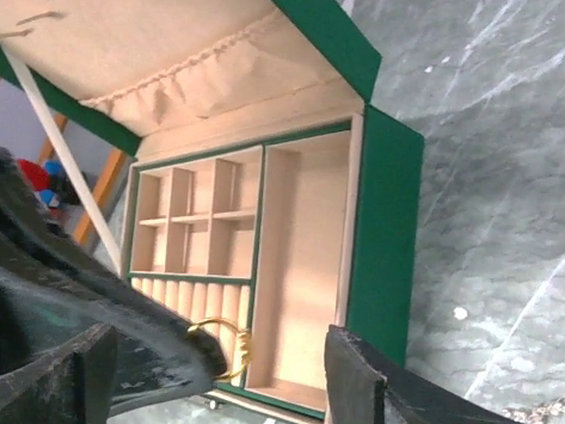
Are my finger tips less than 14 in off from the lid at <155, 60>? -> yes
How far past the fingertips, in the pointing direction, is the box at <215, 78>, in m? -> 0.203
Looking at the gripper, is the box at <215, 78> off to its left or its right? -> left
